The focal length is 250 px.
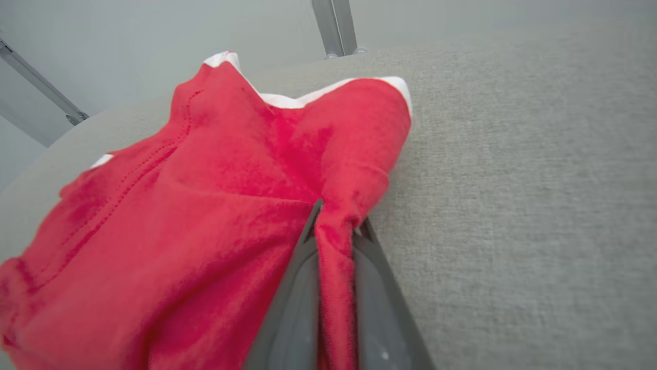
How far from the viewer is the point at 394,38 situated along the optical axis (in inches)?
19.93

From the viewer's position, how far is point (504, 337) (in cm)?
8.4

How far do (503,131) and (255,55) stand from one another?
0.608 meters

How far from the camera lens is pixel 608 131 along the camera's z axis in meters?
0.119

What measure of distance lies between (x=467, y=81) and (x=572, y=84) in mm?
58

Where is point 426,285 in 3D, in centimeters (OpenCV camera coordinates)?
(3.9, 4.0, 10.1)

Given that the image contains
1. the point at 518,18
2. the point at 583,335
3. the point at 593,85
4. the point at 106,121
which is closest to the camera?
the point at 583,335

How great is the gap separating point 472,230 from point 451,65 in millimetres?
144

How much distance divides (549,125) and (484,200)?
62mm

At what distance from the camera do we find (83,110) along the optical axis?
35.79 inches

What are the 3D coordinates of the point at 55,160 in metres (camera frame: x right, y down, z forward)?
(-0.352, -0.033, 0.310)

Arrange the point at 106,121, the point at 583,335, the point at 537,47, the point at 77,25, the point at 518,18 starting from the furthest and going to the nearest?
the point at 77,25 → the point at 518,18 → the point at 106,121 → the point at 537,47 → the point at 583,335

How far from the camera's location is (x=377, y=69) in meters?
0.221

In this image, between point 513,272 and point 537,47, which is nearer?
point 513,272

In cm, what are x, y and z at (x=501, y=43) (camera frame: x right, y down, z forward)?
(13.7, -11.3, 19.6)

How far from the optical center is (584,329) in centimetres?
7.9

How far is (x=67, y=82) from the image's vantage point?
0.804 meters

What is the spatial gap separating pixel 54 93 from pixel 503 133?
131.0cm

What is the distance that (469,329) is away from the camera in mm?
88

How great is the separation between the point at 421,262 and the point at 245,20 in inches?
24.52

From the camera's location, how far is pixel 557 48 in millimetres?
173

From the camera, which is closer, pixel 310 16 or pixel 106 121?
pixel 106 121

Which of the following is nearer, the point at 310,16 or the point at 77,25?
the point at 310,16
